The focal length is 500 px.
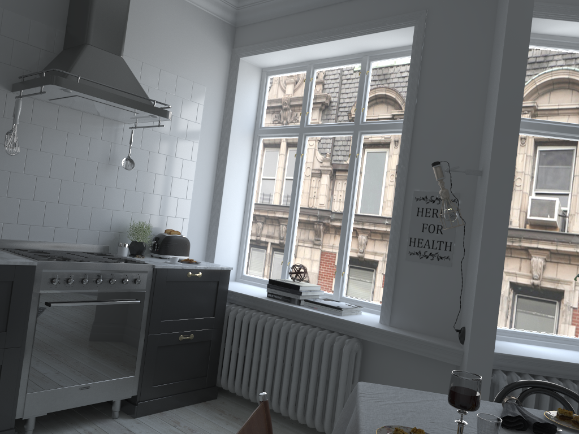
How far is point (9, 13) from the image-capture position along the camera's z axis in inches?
124

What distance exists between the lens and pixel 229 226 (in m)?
4.60

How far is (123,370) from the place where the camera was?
10.8 feet

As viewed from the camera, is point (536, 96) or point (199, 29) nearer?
point (536, 96)

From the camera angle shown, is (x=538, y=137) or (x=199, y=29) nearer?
(x=538, y=137)

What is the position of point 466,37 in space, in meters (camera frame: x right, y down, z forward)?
(1.12, -1.13, 3.16)

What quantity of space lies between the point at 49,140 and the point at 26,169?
25 cm

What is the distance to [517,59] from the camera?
272 cm

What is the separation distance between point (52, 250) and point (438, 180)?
8.51ft

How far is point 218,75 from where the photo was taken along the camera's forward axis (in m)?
4.48

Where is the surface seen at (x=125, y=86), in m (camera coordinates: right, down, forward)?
(-1.09, -0.87, 3.33)

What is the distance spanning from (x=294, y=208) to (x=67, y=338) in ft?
6.87

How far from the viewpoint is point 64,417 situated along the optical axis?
3.23 metres

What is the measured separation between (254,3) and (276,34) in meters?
0.36

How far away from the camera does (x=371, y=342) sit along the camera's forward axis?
11.1 feet

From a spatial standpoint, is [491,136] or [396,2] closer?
[491,136]

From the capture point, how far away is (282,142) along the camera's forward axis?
4.57 m

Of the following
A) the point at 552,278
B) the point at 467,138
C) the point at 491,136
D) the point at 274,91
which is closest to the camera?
the point at 491,136

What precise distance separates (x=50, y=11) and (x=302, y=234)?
8.15ft

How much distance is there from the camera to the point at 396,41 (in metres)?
3.73

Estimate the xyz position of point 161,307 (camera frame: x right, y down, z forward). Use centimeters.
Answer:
(-88, 63, 347)

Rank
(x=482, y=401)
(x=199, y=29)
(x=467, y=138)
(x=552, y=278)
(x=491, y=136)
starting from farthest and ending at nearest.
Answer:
(x=199, y=29)
(x=552, y=278)
(x=467, y=138)
(x=491, y=136)
(x=482, y=401)

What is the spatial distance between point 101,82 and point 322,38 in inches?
67.7
